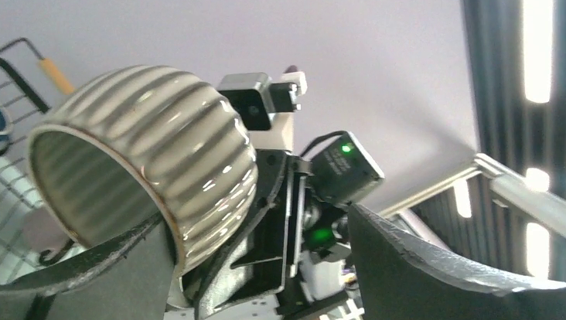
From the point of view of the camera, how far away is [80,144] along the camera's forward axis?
14.8 cm

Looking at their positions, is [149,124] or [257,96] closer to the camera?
[149,124]

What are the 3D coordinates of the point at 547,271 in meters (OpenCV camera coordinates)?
(2.202, 0.935, 2.819)

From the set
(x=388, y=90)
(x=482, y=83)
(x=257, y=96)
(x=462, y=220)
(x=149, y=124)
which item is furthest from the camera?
(x=462, y=220)

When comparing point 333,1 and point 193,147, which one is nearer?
point 193,147

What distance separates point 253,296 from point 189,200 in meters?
0.121

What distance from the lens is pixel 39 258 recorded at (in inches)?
19.38

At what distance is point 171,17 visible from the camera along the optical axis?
1.956ft

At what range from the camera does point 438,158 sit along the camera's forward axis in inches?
34.79

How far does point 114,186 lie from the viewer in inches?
6.60

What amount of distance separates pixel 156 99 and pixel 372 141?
2.400 feet

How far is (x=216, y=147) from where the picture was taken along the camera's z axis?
0.136 metres

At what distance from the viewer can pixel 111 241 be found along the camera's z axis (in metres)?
0.092

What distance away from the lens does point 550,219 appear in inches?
26.58

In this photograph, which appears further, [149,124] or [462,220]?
[462,220]

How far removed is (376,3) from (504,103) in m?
2.304

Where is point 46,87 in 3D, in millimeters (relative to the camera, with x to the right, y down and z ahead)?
(-427, -130, 580)

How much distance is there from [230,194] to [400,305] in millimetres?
82

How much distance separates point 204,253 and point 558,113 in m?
2.615

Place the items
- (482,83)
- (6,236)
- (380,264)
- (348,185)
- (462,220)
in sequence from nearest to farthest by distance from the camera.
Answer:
(380,264) → (348,185) → (6,236) → (482,83) → (462,220)

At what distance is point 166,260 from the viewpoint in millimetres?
111

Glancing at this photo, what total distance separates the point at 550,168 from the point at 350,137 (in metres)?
2.660

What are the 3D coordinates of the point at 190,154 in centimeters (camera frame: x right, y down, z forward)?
(-3.6, -0.2, 12.7)
